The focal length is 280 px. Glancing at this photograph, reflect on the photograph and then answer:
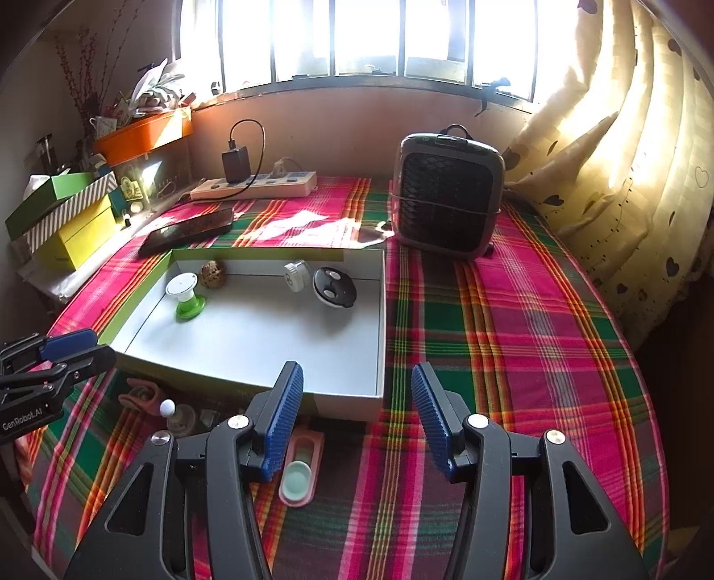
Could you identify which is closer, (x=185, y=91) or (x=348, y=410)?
(x=348, y=410)

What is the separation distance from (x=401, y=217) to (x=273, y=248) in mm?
140

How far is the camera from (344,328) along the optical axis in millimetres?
222

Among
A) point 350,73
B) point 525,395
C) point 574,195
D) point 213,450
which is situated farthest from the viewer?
point 350,73

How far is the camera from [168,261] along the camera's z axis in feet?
0.838

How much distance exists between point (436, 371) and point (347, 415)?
77mm

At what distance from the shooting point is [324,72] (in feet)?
1.405

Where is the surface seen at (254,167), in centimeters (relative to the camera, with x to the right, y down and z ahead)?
(-23.9, -31.5, 56.9)

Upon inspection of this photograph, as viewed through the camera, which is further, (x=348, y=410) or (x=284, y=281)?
(x=284, y=281)

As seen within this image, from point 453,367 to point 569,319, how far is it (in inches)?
6.31

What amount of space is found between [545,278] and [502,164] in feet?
0.496

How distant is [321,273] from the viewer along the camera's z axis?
23.7 centimetres

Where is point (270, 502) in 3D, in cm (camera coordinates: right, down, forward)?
(-5.0, 11.9, 12.3)

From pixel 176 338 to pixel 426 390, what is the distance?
22.0cm

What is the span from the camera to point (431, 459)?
144mm

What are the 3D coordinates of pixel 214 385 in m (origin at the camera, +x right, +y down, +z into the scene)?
(-0.089, 0.054, 0.152)

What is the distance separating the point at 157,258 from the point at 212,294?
0.156 metres

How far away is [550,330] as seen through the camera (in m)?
0.218

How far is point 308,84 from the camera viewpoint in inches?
17.21

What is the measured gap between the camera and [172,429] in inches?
5.51

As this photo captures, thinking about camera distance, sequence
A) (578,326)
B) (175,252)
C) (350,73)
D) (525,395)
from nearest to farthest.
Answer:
(525,395) → (578,326) → (175,252) → (350,73)

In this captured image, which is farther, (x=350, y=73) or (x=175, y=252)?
(x=350, y=73)

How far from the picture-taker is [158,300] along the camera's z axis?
0.242 meters
